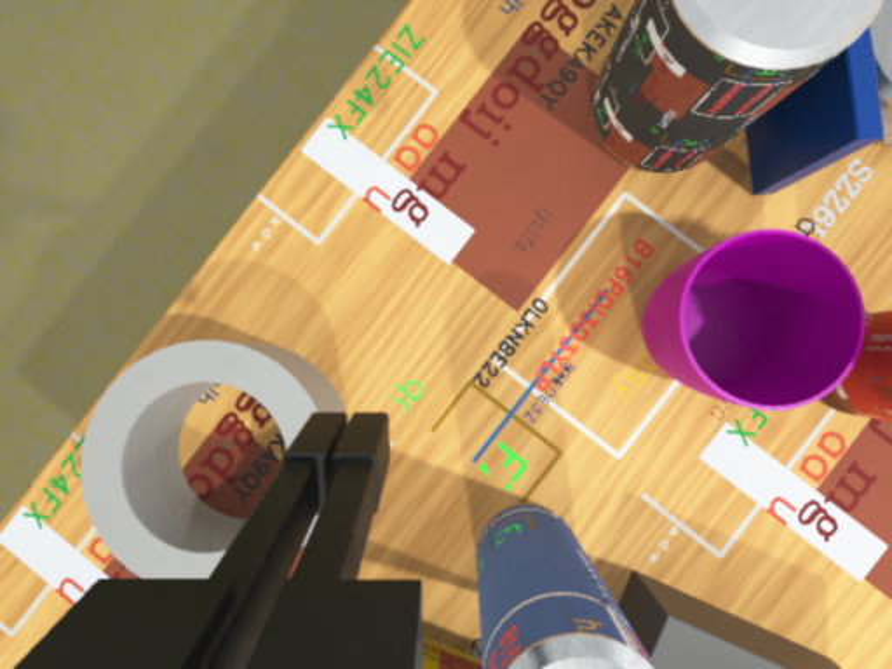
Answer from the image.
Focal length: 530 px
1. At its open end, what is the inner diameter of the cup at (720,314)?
0.070 meters
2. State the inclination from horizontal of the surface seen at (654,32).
90 degrees
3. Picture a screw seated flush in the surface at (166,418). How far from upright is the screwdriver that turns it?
90 degrees
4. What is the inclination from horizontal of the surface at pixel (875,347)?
90 degrees
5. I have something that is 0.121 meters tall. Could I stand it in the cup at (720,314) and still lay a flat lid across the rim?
No
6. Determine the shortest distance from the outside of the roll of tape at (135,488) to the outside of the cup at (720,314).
0.155 meters
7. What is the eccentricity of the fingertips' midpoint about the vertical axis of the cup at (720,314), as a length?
0.153 meters
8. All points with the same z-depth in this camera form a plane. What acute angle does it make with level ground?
3 degrees
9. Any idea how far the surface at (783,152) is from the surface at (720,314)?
0.081 meters
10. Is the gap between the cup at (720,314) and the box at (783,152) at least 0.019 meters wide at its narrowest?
Yes
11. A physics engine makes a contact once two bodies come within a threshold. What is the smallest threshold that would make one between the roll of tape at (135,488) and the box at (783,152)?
0.243 meters
